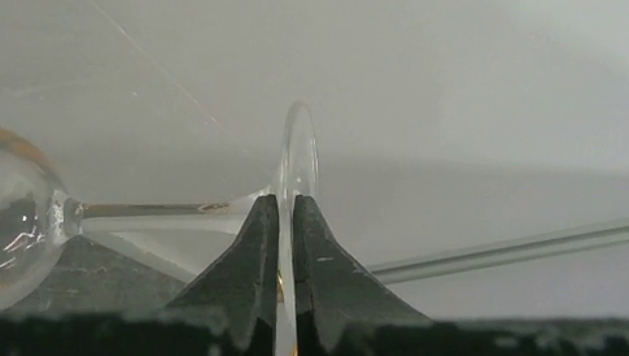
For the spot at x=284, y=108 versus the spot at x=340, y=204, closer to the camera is the spot at x=284, y=108.
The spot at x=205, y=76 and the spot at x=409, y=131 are 22cm apart.
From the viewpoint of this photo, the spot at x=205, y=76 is 46cm away.
